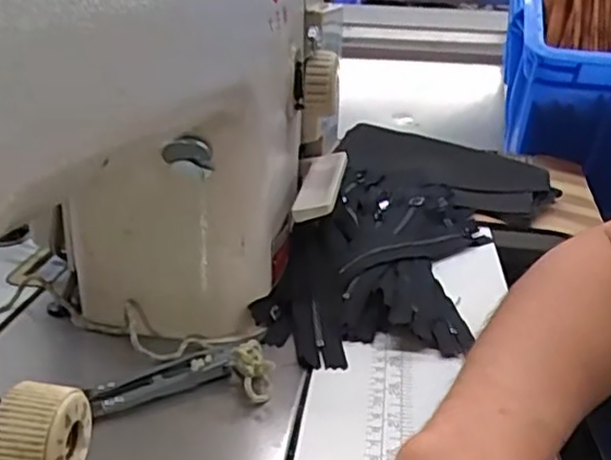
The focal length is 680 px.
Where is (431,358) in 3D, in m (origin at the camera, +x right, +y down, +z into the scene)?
(0.071, 0.072, 0.382)

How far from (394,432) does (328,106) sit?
0.674 feet

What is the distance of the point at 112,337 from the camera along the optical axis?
1.267 ft

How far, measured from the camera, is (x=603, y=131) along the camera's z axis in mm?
676

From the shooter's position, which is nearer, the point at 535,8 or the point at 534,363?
the point at 534,363

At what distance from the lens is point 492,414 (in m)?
0.262

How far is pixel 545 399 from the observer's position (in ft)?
0.904

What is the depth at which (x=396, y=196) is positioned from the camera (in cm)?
55.0

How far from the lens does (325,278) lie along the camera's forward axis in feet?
1.388

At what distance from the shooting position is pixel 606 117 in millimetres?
669

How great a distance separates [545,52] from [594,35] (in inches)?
3.93

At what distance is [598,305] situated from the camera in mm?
322

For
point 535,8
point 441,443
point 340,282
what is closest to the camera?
point 441,443

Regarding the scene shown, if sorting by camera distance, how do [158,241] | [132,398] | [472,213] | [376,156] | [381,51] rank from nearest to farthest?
[132,398] → [158,241] → [472,213] → [376,156] → [381,51]

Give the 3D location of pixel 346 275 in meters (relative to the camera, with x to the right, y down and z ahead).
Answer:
(0.026, 0.028, 0.425)

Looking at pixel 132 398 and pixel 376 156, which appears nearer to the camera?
pixel 132 398

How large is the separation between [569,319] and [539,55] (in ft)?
1.340

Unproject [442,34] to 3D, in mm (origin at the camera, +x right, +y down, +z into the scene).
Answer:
(216, -308, 1062)

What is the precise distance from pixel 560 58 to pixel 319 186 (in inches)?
13.62

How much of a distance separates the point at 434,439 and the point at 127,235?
20.1cm

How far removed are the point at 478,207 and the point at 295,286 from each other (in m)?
0.228

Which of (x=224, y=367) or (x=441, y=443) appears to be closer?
(x=441, y=443)

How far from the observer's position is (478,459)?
242mm
